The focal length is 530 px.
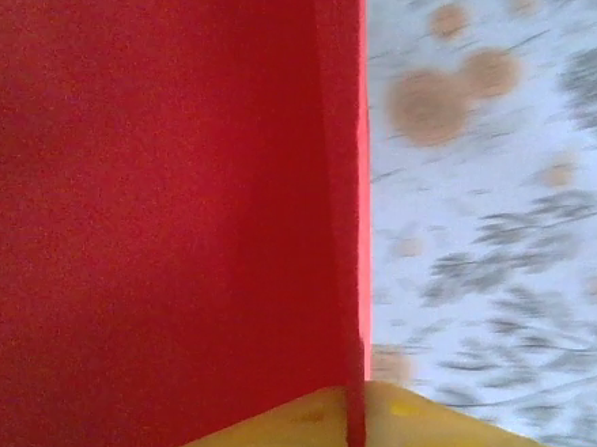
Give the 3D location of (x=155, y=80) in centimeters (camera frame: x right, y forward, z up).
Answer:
(-4.9, 18.7, 4.9)

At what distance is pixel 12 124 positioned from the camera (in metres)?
0.179

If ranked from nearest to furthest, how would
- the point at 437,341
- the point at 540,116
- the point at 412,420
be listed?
the point at 412,420
the point at 437,341
the point at 540,116

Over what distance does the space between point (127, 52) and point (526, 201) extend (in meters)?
0.200

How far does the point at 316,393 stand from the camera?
86 mm

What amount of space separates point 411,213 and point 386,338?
64 millimetres

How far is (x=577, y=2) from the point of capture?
29.2cm

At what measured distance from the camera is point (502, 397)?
0.802 ft

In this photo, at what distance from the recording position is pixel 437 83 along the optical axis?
0.285m

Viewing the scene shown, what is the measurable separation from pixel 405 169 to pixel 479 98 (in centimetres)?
5.9

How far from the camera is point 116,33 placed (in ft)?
0.616

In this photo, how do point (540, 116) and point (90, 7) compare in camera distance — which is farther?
point (540, 116)

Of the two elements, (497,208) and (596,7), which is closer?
(497,208)

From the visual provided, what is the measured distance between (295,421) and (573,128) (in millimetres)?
260

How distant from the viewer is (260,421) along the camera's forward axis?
0.078 meters

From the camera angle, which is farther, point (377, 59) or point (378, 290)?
point (377, 59)

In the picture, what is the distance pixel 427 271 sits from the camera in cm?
26.1

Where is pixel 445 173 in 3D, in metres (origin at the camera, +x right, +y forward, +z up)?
(0.077, 0.272, 0.026)

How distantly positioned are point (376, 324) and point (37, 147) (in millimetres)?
163

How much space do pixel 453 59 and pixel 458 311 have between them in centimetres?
13.9

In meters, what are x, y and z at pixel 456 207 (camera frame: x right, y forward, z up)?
(0.082, 0.268, 0.008)

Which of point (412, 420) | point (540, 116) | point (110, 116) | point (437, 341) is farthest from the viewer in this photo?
point (540, 116)

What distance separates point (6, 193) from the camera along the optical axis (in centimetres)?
17.3
